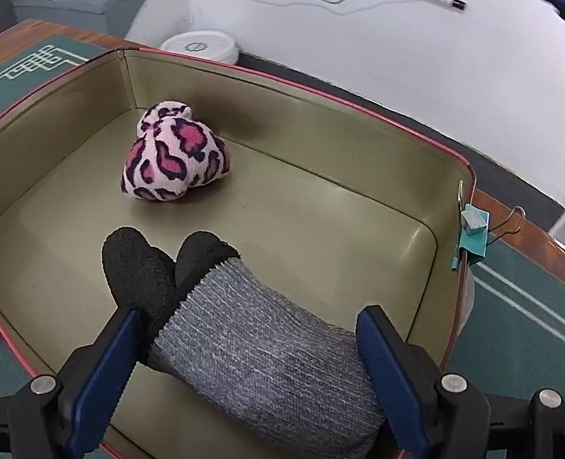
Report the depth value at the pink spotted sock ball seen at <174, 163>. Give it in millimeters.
Roughly 169mm.
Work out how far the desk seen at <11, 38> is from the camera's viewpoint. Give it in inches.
Roughly 15.2in from the viewpoint.
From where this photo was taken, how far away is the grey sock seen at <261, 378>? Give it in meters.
Roughly 0.098m.
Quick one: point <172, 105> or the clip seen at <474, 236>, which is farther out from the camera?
Point <172, 105> sits farther back.
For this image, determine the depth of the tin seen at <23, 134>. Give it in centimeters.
17.0cm or so.
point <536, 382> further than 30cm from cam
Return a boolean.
false
